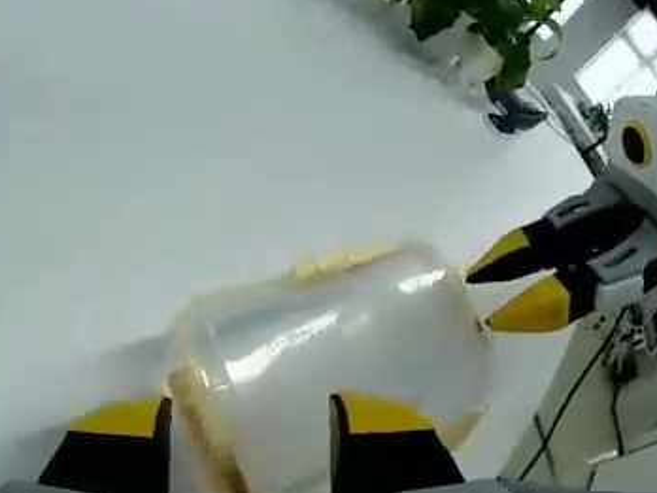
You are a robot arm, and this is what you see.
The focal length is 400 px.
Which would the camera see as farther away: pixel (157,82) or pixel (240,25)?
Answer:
Pixel (240,25)
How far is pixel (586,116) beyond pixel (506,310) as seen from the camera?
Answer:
3.079 metres
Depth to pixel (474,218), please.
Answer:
0.460 metres
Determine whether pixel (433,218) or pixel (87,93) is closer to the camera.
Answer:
Pixel (87,93)
